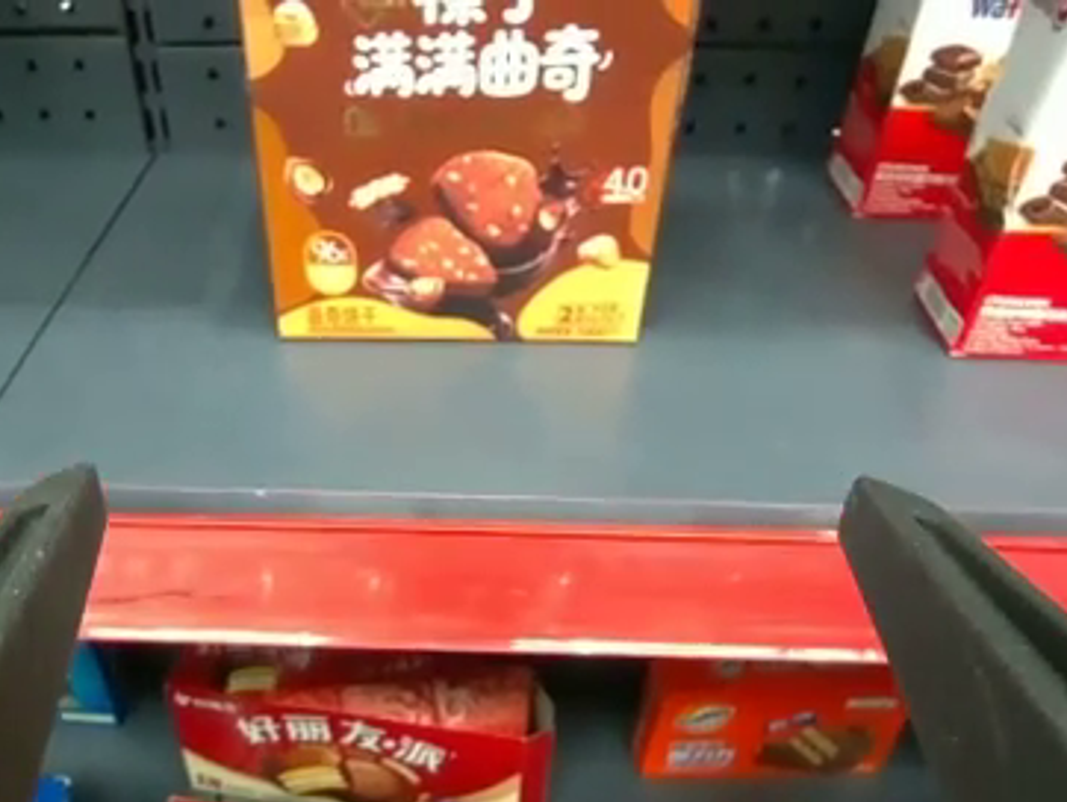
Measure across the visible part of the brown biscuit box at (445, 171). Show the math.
Real size: about 13.3 cm
Endpoints: (260, 171), (667, 171)
Size in the image = 667 - 260 = 407 px
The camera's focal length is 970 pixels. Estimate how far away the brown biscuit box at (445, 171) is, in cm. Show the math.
Distance from the camera = focal length * real size / size in the image = 970 * 13.3 / 407 = 31.7 cm
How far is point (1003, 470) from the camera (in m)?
0.31
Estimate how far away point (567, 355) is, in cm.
35.7
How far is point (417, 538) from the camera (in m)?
0.29
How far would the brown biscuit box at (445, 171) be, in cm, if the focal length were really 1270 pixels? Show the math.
Distance from the camera = focal length * real size / size in the image = 1270 * 13.3 / 407 = 41.5 cm
